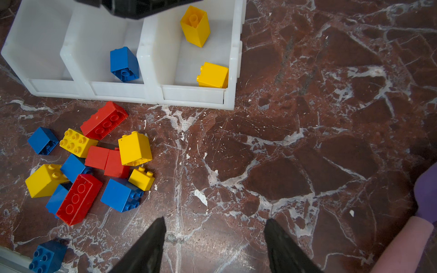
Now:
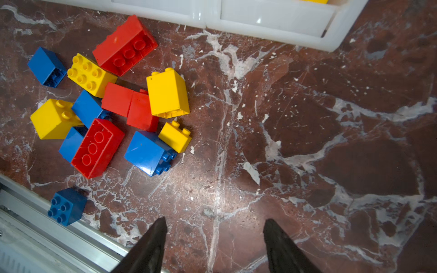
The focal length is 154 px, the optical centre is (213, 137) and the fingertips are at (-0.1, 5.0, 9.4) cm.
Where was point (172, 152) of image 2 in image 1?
[139, 191]
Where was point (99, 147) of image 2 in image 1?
[81, 196]
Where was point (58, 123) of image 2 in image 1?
[49, 182]
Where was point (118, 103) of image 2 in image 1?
[97, 160]
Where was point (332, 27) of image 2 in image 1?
[225, 98]
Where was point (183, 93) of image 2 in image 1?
[145, 146]
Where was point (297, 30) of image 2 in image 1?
[209, 101]
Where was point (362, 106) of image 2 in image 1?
[264, 139]
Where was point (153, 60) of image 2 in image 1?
[125, 126]
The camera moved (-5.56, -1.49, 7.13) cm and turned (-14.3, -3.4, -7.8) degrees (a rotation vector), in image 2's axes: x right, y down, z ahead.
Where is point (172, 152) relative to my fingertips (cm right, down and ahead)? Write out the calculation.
Same point in image 1: (139, 191)
Lens distortion: small
Corrected for the turn = (139, 191) rotated by (14.3, 3.4, 7.8) degrees = (149, 141)
Parallax in x = 149 − 172 = -23 px
Pixels from centre = 149 − 213 = -64 px
Depth = (focal length × move right − pixels from centre × move ahead) / parallax = (154 × (-5.56) − (-64) × 7.13) / (-23) = (-856.24 − (-456.32)) / (-23) = -399.92 / (-23) = 17.4 cm
Right of the camera = (x − centre x) × depth / focal length = (172 − 213) × 17.4 / 154 = -4.6 cm
Down from the camera = (y − centre y) × depth / focal length = (152 − 137) × 17.4 / 154 = 1.7 cm
From the fingertips = (right, down, depth) − fingertips = (-4.6, 1.7, 17.4) − (-0.1, 5.0, 9.4) = (-4.5, -3.3, 8.0) cm
Between the fingers? no
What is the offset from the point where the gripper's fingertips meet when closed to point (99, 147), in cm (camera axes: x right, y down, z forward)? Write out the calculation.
Same point in image 1: (81, 196)
Lens distortion: small
Corrected for the turn = (81, 196) rotated by (14.3, 3.4, 7.8) degrees = (98, 138)
Parallax in y = 138 − 147 = -9 px, too small to triangulate
Depth ≈ 18.9 cm
Right of the camera = (x − centre x) × depth / focal length = (99 − 213) × 18.9 / 154 = -14.0 cm
Down from the camera = (y − centre y) × depth / focal length = (147 − 137) × 18.9 / 154 = 1.2 cm
From the fingertips = (right, down, depth) − fingertips = (-14.0, 1.2, 18.9) − (-0.1, 5.0, 9.4) = (-13.9, -3.8, 9.5) cm
Between the fingers? no
